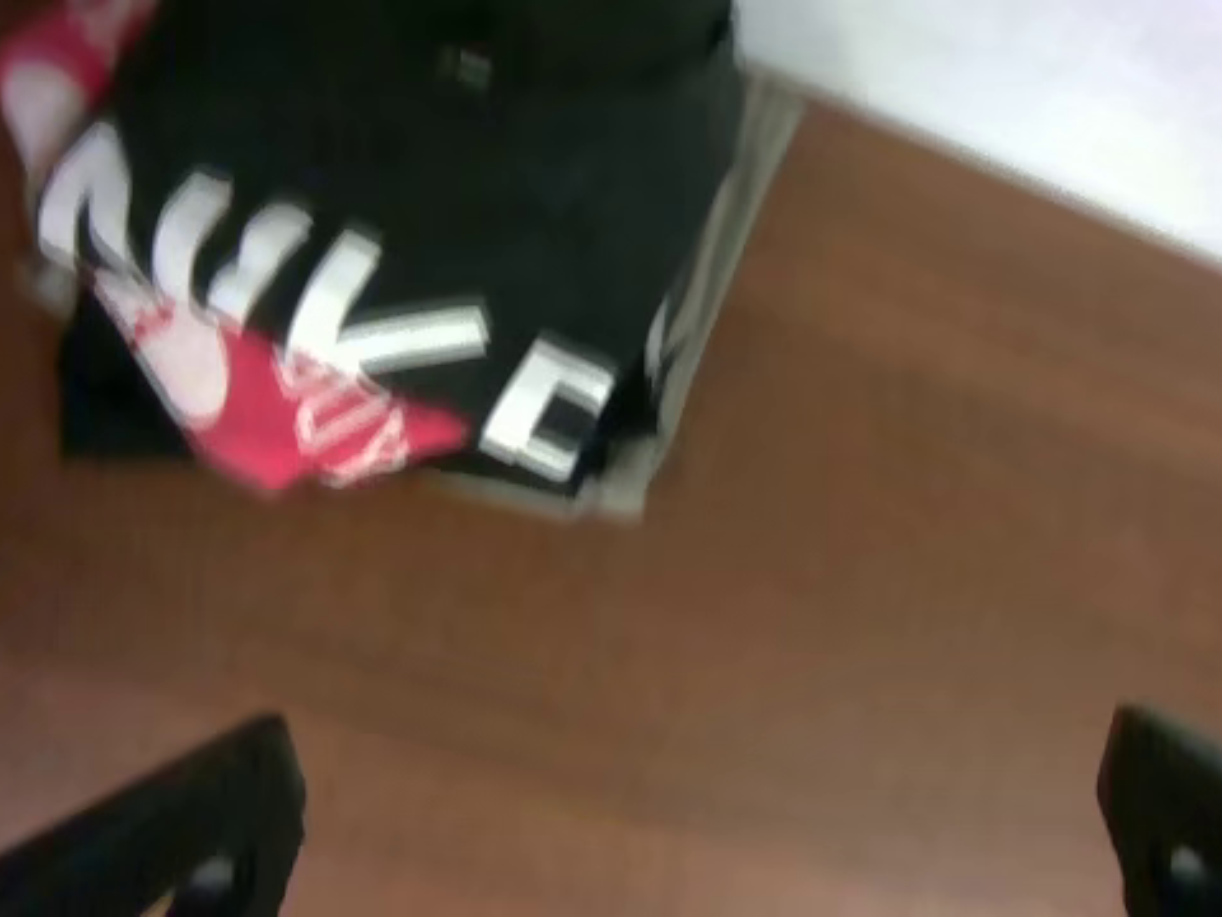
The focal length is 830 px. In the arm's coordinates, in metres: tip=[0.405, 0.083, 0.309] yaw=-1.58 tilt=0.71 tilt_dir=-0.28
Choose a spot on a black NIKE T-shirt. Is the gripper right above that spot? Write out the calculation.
Black NIKE T-shirt: pixel (528, 154)
Where the gripper would land: (557, 669)
Error right in the picture ≈ -0.027 m
Error up in the picture ≈ 0.185 m
Picture right, in the arm's axes = (cos(yaw), sin(yaw)) = (cos(-1.58), sin(-1.58)) = (-0.009, -1.000)
Picture up, in the arm's axes = (-sin(yaw), cos(yaw)) = (1.000, -0.009)
Move = error right × picture right + error up × picture up = -0.027 × (-0.009, -1.000) + 0.185 × (1.000, -0.009) = (0.185, 0.025) m
Goal = tip + move = (0.405, 0.083) + (0.185, 0.025) = (0.590, 0.108) m
Length of the move = √(0.185² + 0.025²) = 0.187 m
Lined up (within 0.02 m)? 0.187 ≥ 0.02, so no
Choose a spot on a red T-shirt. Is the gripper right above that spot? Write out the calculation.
Red T-shirt: pixel (273, 421)
Where the gripper would land: (557, 669)
Error right in the picture ≈ -0.118 m
Error up in the picture ≈ 0.095 m
Picture right, in the arm's axes = (cos(yaw), sin(yaw)) = (cos(-1.58), sin(-1.58)) = (-0.009, -1.000)
Picture up, in the arm's axes = (-sin(yaw), cos(yaw)) = (1.000, -0.009)
Move = error right × picture right + error up × picture up = -0.118 × (-0.009, -1.000) + 0.095 × (1.000, -0.009) = (0.096, 0.117) m
Goal = tip + move = (0.405, 0.083) + (0.096, 0.117) = (0.501, 0.200) m
Length of the move = √(0.096² + 0.117²) = 0.151 m
Lined up (within 0.02 m)? 0.151 ≥ 0.02, so no
